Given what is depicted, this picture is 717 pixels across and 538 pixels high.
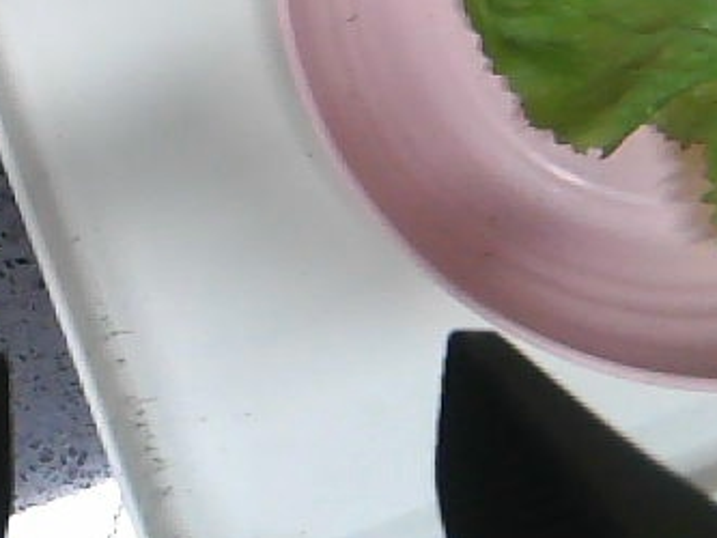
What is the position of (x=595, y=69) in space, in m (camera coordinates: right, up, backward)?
(0.056, 0.047, -0.259)

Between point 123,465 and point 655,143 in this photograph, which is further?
point 655,143

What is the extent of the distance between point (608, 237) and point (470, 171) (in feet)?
0.121

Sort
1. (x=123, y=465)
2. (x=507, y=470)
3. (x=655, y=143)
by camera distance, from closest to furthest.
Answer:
1. (x=507, y=470)
2. (x=123, y=465)
3. (x=655, y=143)

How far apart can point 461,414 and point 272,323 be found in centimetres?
15.1

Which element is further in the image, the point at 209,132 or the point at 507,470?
the point at 209,132

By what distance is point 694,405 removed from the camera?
27.5 centimetres

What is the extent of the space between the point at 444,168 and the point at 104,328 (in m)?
0.092

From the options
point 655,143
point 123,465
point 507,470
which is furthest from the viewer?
point 655,143

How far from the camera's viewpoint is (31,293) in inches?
10.35

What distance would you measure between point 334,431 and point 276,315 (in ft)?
0.101

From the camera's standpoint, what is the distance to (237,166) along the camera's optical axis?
262mm

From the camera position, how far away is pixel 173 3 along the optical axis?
26.0 cm

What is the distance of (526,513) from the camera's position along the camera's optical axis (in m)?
0.099

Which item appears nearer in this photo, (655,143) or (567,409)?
(567,409)

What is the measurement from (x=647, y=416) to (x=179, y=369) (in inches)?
4.43

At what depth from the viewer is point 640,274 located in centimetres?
27.3

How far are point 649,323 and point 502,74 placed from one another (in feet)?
0.226

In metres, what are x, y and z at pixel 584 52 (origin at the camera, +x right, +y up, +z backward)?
(0.053, 0.052, -0.259)

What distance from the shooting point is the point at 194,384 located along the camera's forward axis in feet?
0.856

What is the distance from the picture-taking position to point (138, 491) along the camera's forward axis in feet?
0.839

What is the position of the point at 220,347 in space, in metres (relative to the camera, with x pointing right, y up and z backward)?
(-0.034, -0.019, -0.262)

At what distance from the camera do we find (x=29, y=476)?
0.265 meters
